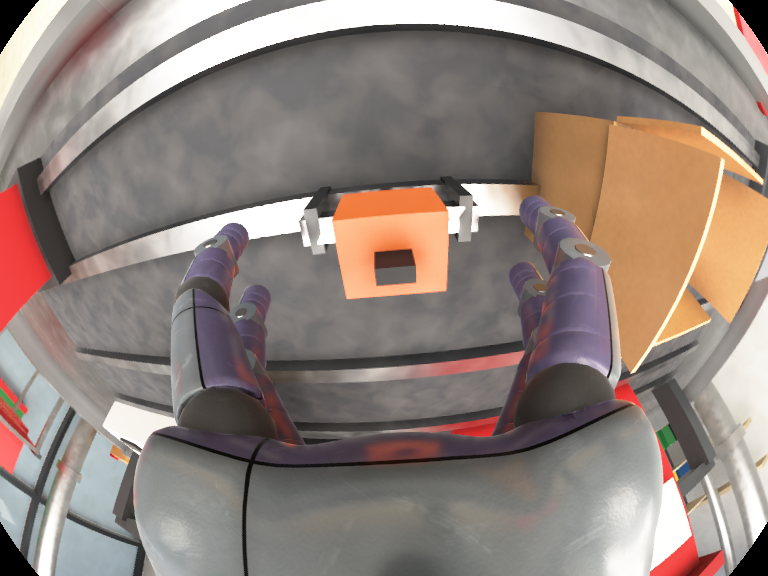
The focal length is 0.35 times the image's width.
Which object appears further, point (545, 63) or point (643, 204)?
point (545, 63)

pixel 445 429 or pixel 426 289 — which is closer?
pixel 426 289

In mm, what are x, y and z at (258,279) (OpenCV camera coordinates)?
(-144, -10, 288)

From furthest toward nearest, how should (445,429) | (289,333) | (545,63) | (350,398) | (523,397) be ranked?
(445,429)
(350,398)
(289,333)
(545,63)
(523,397)

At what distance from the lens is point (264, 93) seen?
177mm

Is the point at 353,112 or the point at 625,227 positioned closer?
the point at 625,227

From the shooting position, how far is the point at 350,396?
1.395 ft

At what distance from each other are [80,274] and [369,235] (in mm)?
511

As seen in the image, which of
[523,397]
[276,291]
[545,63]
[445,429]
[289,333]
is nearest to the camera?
[523,397]

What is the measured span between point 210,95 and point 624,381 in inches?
35.48

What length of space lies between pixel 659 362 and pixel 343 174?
873 mm

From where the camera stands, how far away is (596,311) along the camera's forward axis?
5.1 cm

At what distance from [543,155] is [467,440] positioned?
9.89 inches

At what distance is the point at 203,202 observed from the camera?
0.23 meters

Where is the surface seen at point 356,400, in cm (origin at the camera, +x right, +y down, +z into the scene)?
(-4.7, 19.1, 43.3)

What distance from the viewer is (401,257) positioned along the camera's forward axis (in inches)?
5.37

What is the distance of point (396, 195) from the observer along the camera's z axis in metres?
0.16

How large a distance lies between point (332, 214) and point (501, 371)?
0.36 m

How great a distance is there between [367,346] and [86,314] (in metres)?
0.61

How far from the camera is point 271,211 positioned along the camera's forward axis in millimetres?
223

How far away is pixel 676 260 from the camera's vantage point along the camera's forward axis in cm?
7.3

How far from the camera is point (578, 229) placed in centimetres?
9.3

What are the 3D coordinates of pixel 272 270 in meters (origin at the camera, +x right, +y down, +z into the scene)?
(-0.123, -0.019, 0.282)
